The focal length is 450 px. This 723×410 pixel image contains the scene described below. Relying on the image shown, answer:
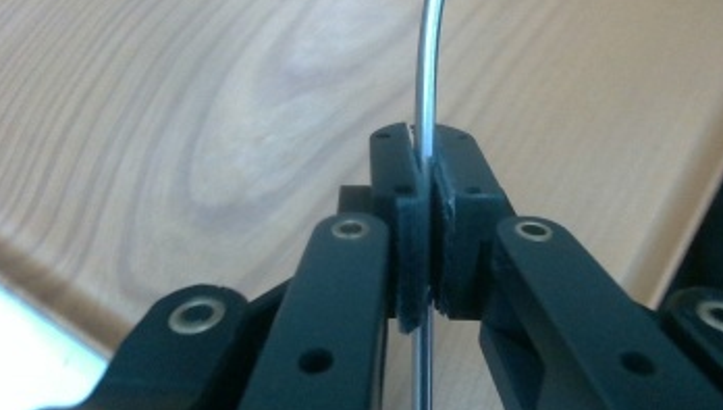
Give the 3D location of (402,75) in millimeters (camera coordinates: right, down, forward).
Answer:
(15, -46, 160)

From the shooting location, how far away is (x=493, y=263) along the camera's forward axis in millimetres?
80

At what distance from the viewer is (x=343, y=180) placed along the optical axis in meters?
0.152

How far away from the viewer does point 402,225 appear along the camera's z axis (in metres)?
0.085

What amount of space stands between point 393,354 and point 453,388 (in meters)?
0.023

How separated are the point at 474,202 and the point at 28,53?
15.2 cm

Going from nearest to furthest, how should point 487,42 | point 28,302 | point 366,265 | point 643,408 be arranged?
point 643,408
point 366,265
point 28,302
point 487,42

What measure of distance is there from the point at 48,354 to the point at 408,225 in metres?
0.123

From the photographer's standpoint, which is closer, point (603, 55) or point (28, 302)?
point (28, 302)

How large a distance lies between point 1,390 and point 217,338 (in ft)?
0.394

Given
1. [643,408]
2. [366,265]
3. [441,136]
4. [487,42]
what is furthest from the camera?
[487,42]

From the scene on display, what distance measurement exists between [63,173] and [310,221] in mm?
77

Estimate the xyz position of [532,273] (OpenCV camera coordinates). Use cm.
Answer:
(2.6, 1.1, 6.8)

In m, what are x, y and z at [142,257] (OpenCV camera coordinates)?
(-0.067, 0.016, 0.142)

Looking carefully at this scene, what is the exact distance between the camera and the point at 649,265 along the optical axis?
0.154 metres

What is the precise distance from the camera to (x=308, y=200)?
0.150 m

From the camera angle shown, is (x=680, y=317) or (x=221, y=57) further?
(x=221, y=57)

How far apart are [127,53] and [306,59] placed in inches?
2.29

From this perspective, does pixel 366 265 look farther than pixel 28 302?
No

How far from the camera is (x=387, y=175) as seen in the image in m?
0.091

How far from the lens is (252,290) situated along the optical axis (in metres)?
0.143

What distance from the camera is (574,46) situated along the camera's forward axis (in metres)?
0.168

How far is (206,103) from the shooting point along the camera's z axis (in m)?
0.152
